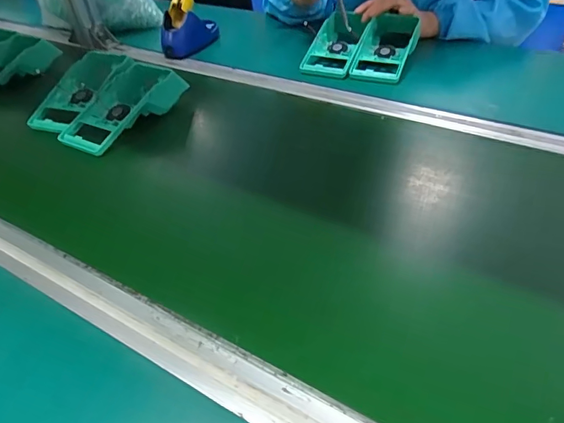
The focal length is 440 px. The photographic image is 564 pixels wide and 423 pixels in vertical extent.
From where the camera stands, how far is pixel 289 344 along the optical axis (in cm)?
81.1

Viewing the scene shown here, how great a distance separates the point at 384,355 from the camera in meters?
0.874

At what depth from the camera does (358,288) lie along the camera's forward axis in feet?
2.862

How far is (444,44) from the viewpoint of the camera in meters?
0.839

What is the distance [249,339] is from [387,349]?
29.1 cm

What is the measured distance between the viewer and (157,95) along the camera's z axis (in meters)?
0.615

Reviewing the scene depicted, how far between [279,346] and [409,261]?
32.1 cm

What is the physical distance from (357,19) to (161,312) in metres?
0.646

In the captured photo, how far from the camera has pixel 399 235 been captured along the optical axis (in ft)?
2.981

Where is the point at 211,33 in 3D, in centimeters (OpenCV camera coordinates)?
(-13.9, -35.3, 86.8)

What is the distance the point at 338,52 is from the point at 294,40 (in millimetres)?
267

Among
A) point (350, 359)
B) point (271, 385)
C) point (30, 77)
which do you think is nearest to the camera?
point (271, 385)

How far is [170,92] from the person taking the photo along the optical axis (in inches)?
25.02

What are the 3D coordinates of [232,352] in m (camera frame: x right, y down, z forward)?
(-0.038, 0.108, 0.336)

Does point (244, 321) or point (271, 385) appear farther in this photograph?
point (244, 321)

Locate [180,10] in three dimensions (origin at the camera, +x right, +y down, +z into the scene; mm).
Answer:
(-190, -375, 819)

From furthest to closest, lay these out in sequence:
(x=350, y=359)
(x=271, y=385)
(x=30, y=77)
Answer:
(x=350, y=359) > (x=30, y=77) > (x=271, y=385)

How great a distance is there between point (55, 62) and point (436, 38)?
70.5 centimetres

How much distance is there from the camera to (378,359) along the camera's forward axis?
871 mm

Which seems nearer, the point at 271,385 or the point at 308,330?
the point at 271,385

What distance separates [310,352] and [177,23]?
664 millimetres

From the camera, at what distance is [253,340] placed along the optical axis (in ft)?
2.574
